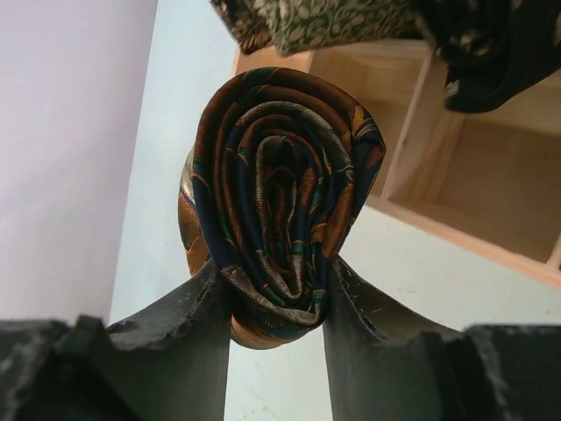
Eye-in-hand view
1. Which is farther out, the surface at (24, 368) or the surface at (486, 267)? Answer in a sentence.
Of the surface at (24, 368) and the surface at (486, 267), the one sitting further away is the surface at (486, 267).
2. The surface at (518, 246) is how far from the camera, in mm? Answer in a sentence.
Looking through the camera, the surface at (518, 246) is about 155 millimeters away.
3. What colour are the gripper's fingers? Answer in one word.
Black
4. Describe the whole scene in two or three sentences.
A dark gripper reaches in from the bottom of the view, close to a rolled-up piece of dark patterned fabric. Behind it is a pale surface with a light wooden box divided into compartments. More dark and patterned fabric is at the top right.
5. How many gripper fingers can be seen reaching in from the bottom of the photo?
Two
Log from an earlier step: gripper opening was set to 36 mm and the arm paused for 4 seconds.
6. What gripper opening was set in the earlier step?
36 mm
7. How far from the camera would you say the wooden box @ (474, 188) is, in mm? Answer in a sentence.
The camera sees the wooden box @ (474, 188) at a depth of 200 millimeters.
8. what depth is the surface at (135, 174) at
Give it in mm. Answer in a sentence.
The picture puts the surface at (135, 174) at a depth of 540 millimeters.
